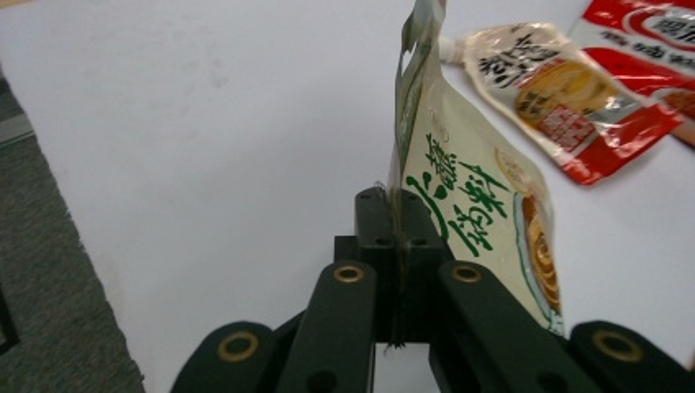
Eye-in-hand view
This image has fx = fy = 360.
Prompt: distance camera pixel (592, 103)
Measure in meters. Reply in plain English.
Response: From the lens, pixel (592, 103) is about 0.239m away.

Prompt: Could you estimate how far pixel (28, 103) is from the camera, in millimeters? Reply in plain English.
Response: Seen from the camera, pixel (28, 103) lies at a depth of 245mm.

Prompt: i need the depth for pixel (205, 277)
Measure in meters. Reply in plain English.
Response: The depth of pixel (205, 277) is 0.188m.

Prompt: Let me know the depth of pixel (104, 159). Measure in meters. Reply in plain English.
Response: Pixel (104, 159) lies at roughly 0.224m from the camera.

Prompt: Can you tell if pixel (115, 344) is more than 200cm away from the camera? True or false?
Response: False

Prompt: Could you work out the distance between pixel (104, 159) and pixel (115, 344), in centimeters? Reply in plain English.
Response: The 3D distance between pixel (104, 159) and pixel (115, 344) comes to 75.7cm.

